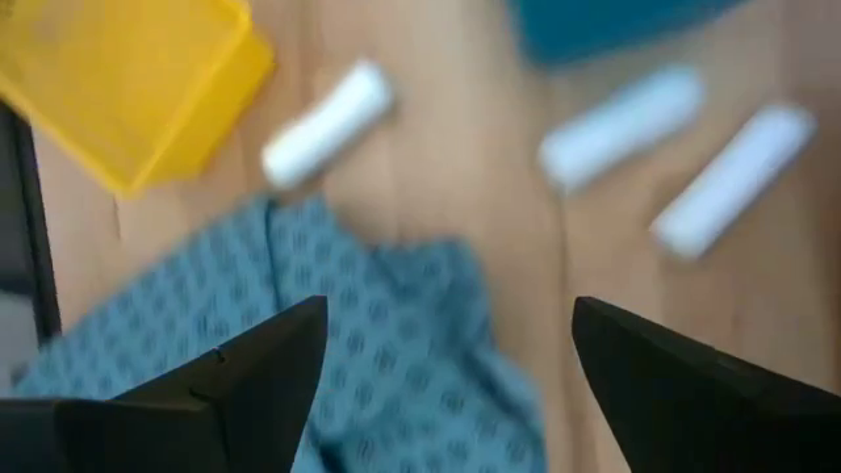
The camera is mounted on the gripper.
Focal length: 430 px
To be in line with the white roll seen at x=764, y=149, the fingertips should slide 15 centimeters right.
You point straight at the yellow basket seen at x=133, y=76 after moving 19 centimeters left and 6 centimeters up.
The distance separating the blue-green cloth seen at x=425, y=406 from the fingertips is 13 centimeters.
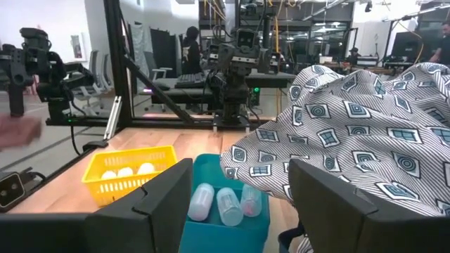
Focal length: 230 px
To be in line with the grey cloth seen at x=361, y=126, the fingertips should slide 11 centimeters right.
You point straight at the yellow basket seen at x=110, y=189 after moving 20 centimeters left and 17 centimeters down.
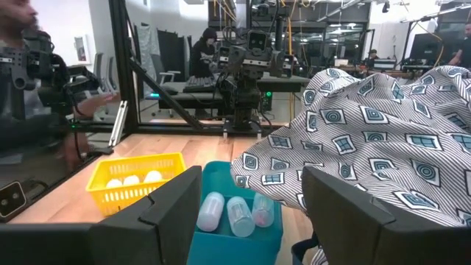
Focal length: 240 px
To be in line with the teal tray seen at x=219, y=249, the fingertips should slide 3 centimeters left.
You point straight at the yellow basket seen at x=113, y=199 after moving 20 centimeters left and 17 centimeters down.
